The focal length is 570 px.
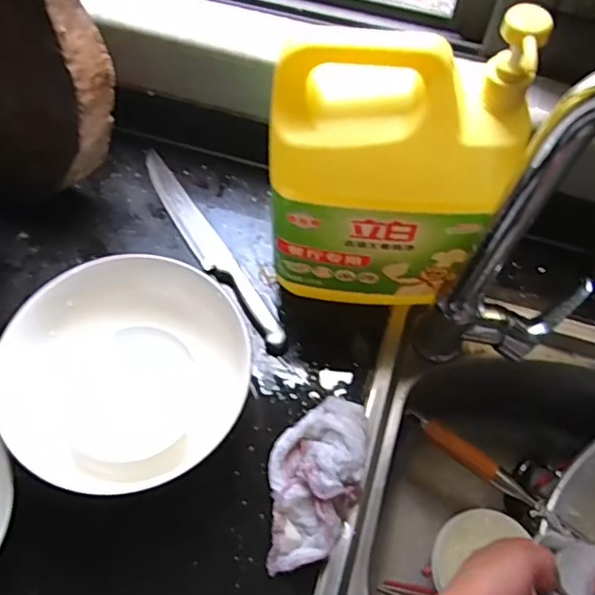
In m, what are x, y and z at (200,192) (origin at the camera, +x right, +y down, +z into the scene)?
(-0.110, -0.120, 0.653)

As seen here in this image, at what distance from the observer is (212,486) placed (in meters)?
0.50

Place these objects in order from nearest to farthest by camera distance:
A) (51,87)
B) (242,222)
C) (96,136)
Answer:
(51,87)
(96,136)
(242,222)

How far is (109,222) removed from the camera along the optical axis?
2.077 ft

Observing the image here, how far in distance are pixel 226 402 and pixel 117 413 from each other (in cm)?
9.2

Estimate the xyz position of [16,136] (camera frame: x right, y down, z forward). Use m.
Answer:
(-0.262, -0.150, 0.541)

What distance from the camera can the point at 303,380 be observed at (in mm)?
560

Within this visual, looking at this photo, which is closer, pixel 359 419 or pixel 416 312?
pixel 359 419

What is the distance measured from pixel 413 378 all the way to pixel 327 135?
10.99 inches

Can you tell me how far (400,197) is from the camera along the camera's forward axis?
430mm

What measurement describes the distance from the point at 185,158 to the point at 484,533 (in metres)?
0.53

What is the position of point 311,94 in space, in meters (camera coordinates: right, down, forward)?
(0.010, -0.144, 0.405)

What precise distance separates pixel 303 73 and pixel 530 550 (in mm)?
387

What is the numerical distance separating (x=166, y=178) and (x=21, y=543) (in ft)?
1.29

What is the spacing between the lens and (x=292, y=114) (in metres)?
0.41

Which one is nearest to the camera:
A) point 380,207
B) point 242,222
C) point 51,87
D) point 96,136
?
point 380,207

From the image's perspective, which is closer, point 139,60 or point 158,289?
point 158,289

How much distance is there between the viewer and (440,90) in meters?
0.39

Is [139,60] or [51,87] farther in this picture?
[139,60]

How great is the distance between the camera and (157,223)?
63.2cm

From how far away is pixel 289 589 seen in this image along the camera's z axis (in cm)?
47.3

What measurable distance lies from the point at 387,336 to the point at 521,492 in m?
0.23

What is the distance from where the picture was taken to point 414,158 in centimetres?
41.3
